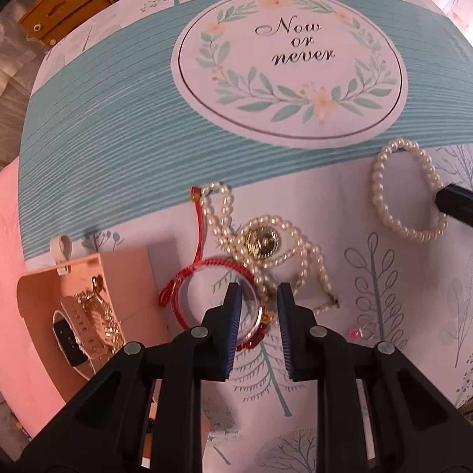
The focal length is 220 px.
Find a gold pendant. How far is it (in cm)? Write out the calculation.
Pixel: (262, 241)
Endpoints: (248, 249), (278, 234)
Apparent size = sqrt((278 - 248)^2 + (249 - 234)^2) = 34 px
Actual size: about 2.0 cm
Depth = focal length * actual size / apparent size = 220 * 2.0 / 34 = 12.9 cm
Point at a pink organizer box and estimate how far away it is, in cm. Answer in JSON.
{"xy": [130, 291], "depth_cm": 10.8}
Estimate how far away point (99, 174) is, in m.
0.14
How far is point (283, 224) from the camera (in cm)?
13.7
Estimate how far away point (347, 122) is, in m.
0.14
